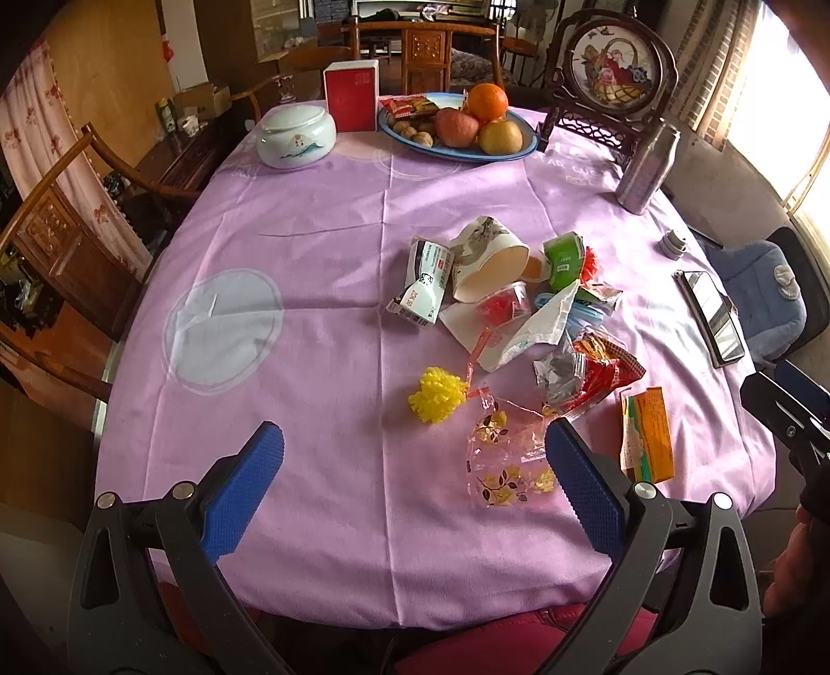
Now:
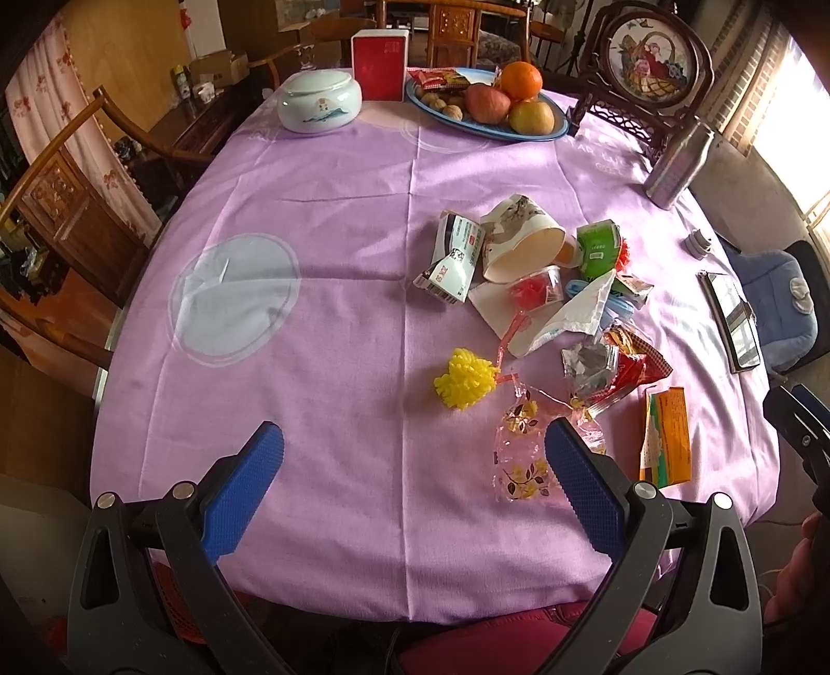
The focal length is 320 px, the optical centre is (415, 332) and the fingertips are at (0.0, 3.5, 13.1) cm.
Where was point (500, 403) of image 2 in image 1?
[474, 416]
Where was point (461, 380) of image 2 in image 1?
[432, 396]
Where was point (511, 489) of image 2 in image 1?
[486, 496]
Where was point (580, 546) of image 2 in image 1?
[564, 548]
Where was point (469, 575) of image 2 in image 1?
[454, 580]
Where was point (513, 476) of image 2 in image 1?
[487, 483]
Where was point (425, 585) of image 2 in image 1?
[412, 591]
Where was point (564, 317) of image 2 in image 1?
[528, 330]
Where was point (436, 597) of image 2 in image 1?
[424, 603]
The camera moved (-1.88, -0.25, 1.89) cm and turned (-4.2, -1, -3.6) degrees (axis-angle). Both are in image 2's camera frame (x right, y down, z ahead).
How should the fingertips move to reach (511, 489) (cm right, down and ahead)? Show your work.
Same point in image 1: (486, 496)
Lens distortion: too large to triangulate
Estimated depth ≈ 19.9 cm
Right of the camera ≈ 6.8 cm
Down from the camera ≈ 11.1 cm
Offset = (right, down, depth) - fingertips = (6.8, 11.1, 19.9) - (0.0, 3.5, 13.1) = (6.8, 7.6, 6.8) cm
Between the fingers? no
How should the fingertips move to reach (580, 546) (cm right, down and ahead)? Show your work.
Same point in image 1: (564, 548)
Lens distortion: too large to triangulate
Estimated depth ≈ 19.6 cm
Right of the camera ≈ 13.7 cm
Down from the camera ≈ 17.8 cm
Offset = (right, down, depth) - fingertips = (13.7, 17.8, 19.6) - (0.0, 3.5, 13.1) = (13.7, 14.3, 6.5) cm
Between the fingers? no
